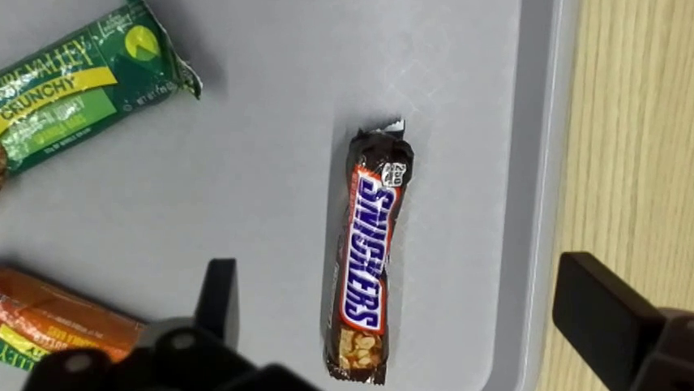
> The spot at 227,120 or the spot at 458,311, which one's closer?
spot at 227,120
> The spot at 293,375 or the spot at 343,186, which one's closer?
spot at 293,375
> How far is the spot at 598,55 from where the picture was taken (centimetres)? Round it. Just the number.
30
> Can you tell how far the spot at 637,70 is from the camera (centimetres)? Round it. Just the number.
31
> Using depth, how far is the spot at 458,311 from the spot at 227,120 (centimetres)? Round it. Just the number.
16
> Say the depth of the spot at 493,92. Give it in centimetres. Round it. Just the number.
30
